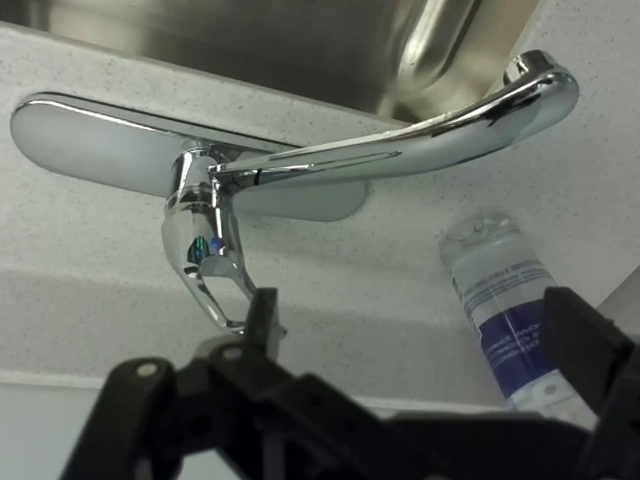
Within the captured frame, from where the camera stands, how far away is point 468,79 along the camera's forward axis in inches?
17.23

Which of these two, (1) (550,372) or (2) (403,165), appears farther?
(1) (550,372)

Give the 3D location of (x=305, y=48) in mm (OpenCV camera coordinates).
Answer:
(-14, -184, 468)

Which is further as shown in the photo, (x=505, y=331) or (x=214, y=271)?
(x=505, y=331)

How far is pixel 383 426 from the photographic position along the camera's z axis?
0.09m

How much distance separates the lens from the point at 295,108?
0.35 m

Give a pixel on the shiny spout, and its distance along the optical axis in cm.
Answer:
(411, 150), 23.0 cm

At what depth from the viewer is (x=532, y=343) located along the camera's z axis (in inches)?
14.70

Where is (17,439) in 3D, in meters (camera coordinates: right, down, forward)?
(-0.209, 0.137, 0.334)

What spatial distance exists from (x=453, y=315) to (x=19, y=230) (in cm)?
42.1

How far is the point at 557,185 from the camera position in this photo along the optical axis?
43.0cm

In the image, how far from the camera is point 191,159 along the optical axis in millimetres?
334

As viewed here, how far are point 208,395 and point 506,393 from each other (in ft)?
1.06

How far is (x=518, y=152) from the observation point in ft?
1.31

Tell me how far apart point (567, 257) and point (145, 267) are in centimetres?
40.7

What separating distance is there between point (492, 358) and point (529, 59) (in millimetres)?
253

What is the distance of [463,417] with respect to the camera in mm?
98

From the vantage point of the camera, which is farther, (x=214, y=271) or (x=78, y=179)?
(x=78, y=179)
